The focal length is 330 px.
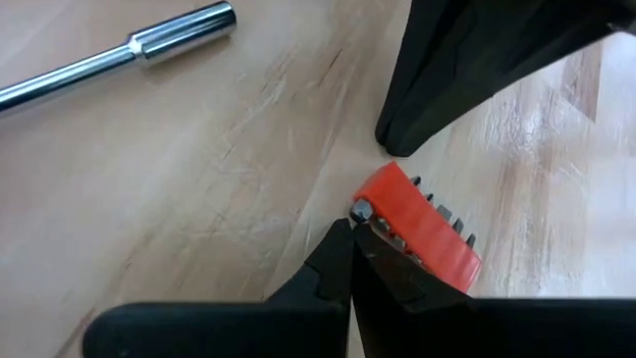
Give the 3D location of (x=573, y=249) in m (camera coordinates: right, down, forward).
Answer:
(0.107, 0.030, 0.135)

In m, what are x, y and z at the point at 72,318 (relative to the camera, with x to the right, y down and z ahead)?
(-0.053, 0.030, 0.070)

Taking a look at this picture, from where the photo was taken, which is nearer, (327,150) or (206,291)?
(206,291)

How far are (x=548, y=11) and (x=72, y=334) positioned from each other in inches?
5.27

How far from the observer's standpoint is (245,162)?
0.298ft

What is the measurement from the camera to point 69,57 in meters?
0.087

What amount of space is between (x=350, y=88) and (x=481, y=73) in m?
0.040

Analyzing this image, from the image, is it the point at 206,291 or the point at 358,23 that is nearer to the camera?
the point at 206,291

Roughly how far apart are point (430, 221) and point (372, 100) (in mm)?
45

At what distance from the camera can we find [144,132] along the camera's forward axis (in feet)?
0.292

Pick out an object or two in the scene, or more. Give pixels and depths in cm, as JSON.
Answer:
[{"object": "chrome extension bar", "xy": [117, 55], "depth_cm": 8.5}]

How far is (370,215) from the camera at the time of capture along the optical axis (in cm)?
10.2

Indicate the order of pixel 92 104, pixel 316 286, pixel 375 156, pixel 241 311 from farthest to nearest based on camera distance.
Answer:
pixel 375 156, pixel 92 104, pixel 316 286, pixel 241 311

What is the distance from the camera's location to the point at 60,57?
0.283 ft

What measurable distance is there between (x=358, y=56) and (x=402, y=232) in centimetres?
6.4

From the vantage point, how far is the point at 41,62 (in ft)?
0.277

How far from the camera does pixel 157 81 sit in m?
0.094

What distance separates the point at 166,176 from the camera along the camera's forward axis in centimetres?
8.3
